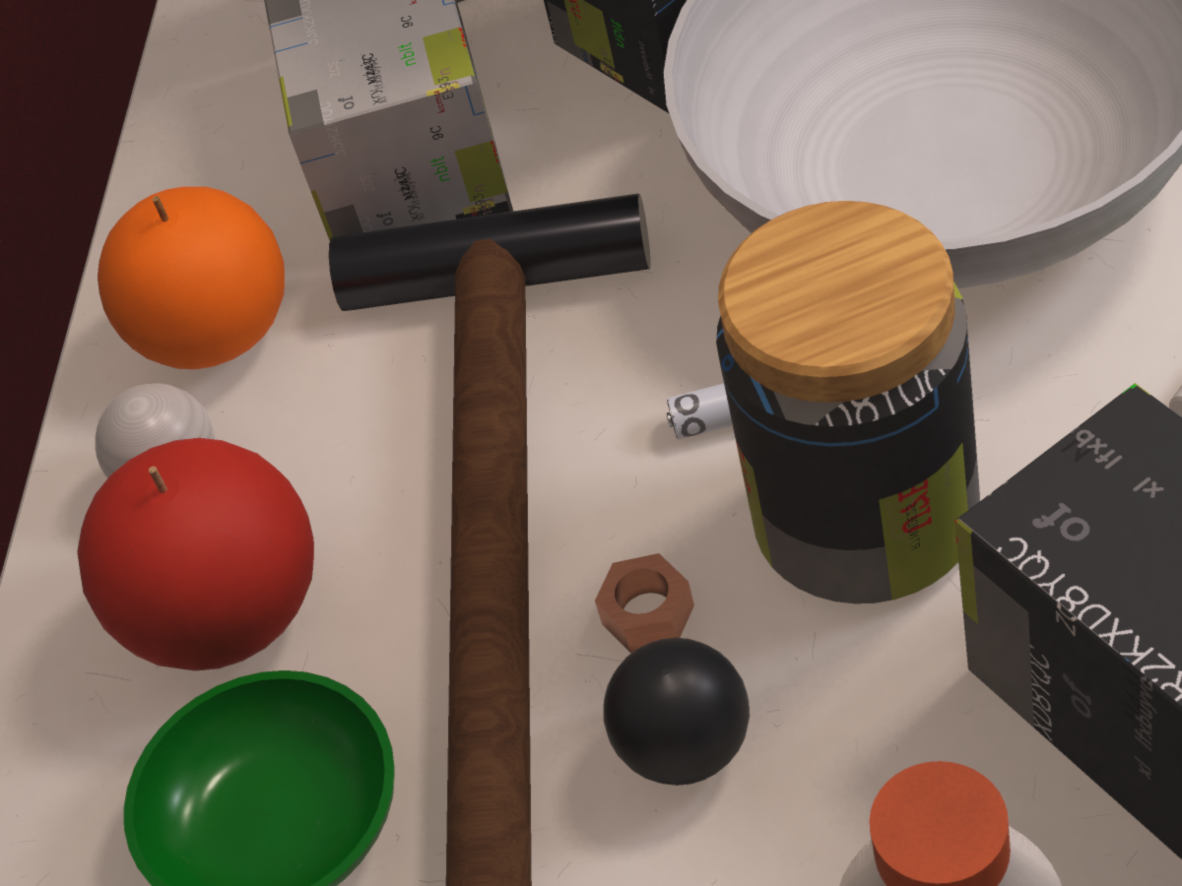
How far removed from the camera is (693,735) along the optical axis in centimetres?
66.1

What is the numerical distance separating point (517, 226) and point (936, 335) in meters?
0.21

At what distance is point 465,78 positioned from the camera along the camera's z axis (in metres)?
0.80

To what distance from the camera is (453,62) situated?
2.635ft

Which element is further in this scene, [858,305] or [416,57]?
[416,57]

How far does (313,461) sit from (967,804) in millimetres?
343

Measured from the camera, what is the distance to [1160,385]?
0.75 metres

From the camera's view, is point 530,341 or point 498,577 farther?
point 530,341

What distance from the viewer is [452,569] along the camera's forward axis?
0.73 metres

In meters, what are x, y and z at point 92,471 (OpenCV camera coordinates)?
(-0.173, 0.010, 0.809)

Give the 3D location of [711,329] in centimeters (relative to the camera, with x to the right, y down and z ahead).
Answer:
(4.1, -3.9, 79.9)

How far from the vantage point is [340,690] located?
2.320 ft

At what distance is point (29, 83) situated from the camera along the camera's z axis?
2024mm

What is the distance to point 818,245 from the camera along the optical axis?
0.66 m

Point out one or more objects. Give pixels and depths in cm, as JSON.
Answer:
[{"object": "bowl", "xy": [261, 786], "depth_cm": 71.2}, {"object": "jar", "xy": [850, 399], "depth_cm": 64.0}]

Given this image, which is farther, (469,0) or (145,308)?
(469,0)

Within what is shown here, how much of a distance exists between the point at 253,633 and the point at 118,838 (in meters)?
0.07

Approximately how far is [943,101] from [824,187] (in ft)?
0.19
